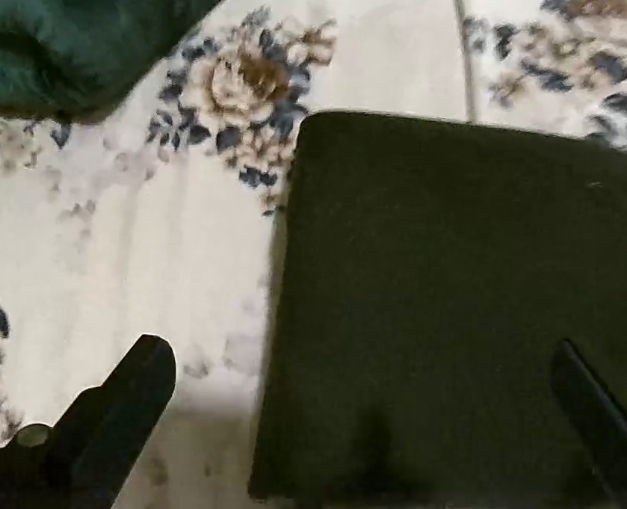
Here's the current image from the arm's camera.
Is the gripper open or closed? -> Open
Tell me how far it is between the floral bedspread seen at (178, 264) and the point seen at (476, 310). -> Roughly 7.9 inches.
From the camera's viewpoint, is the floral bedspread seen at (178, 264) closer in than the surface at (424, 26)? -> Yes.
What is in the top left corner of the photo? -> Something soft and dark green
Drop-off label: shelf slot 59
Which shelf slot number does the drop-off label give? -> Slot 59
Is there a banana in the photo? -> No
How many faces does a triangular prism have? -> A triangular prism has five faces.
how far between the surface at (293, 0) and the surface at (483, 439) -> Roughly 17.4 inches.
